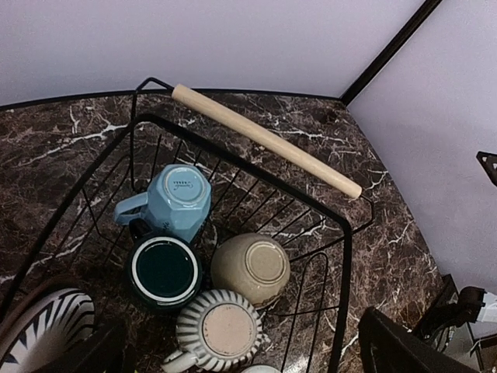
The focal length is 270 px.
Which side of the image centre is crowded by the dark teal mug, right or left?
left
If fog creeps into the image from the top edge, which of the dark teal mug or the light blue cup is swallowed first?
the light blue cup
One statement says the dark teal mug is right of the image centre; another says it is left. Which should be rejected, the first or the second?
the first
